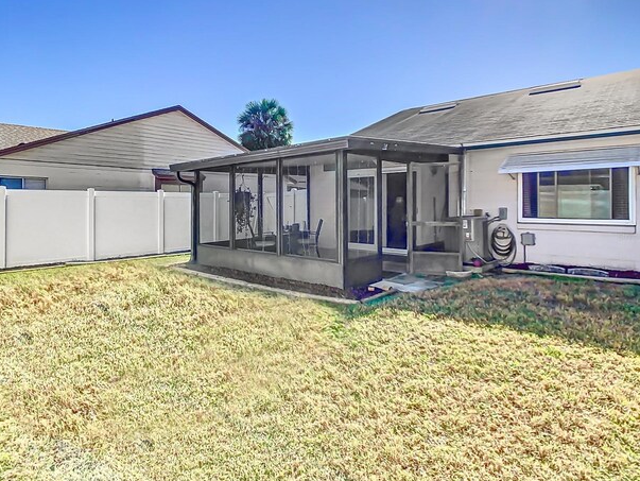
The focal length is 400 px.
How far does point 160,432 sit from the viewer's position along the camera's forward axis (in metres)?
3.57

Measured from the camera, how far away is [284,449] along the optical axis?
3274 mm

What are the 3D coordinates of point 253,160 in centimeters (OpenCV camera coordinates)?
(-159, -190, 959)

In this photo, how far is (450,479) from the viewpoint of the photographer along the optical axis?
2.89m

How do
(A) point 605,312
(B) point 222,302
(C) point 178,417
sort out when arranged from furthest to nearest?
1. (B) point 222,302
2. (A) point 605,312
3. (C) point 178,417

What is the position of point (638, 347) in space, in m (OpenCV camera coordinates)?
(3.69, 1.24, 4.71)

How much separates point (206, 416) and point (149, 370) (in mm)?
1425

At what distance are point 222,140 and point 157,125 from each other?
3.26 meters

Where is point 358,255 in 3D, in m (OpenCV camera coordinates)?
(0.78, 0.30, 8.23)

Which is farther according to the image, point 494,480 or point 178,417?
point 178,417

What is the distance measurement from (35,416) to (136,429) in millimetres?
1048

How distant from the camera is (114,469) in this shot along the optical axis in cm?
309

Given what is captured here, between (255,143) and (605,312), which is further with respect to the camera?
(255,143)

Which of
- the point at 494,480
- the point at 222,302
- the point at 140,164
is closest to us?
the point at 494,480

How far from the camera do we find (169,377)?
15.2 feet

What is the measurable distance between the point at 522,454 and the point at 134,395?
3661 mm

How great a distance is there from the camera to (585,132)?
8198 millimetres

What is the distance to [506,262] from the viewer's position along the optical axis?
9665 mm

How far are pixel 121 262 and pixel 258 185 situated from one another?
4480mm

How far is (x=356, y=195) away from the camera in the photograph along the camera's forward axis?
923cm

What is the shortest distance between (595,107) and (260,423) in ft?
34.1

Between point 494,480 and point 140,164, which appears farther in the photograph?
point 140,164

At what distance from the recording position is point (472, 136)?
32.7 feet
